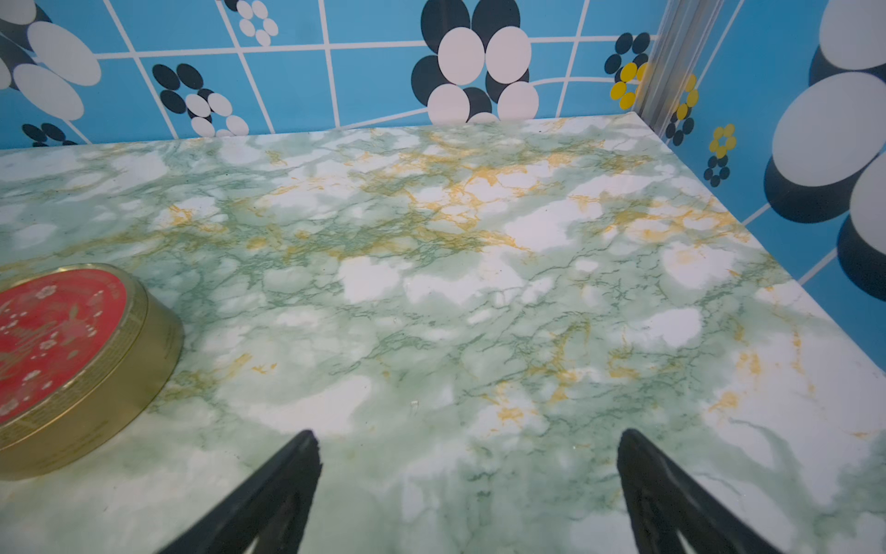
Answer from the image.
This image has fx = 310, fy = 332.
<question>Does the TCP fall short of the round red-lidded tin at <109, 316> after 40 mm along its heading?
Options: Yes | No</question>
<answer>Yes</answer>
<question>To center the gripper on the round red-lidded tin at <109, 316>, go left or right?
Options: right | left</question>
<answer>left</answer>
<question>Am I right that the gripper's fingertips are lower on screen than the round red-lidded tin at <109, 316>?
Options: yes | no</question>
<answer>yes</answer>
